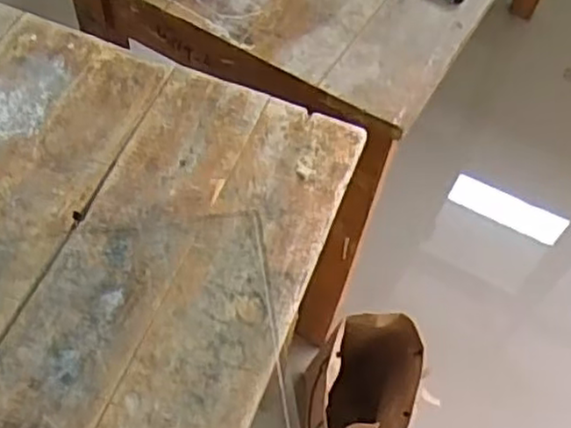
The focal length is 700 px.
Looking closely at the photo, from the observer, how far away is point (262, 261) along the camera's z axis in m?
0.572

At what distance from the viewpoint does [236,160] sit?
24.54 inches

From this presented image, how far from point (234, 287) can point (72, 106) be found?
237 mm

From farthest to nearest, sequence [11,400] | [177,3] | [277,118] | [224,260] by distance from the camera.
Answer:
[177,3]
[277,118]
[224,260]
[11,400]

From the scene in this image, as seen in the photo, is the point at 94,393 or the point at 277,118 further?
the point at 277,118

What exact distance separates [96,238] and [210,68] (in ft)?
1.146

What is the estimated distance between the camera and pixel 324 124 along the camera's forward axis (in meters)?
0.648

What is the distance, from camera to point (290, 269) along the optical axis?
1.879 ft

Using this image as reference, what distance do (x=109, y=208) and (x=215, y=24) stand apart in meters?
0.255

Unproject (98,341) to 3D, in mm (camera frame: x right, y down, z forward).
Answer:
(-141, 96, 528)

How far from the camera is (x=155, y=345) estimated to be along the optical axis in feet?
1.733

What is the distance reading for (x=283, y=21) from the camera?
73.7 cm

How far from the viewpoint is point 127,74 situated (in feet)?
2.162

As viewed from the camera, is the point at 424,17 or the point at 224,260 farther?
the point at 424,17

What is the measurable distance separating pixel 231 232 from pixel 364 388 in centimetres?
69.4

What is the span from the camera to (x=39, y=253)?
0.561 meters

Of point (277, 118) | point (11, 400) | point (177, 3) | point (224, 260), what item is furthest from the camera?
point (177, 3)

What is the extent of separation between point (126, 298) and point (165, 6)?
13.92 inches

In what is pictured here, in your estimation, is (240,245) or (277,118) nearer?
(240,245)

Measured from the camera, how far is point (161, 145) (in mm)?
625

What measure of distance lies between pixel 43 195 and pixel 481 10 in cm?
50.9

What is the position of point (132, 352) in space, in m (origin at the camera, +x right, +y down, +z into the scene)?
(-0.115, 0.103, 0.526)

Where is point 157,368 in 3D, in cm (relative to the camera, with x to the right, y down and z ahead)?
(-9.5, 11.4, 52.1)
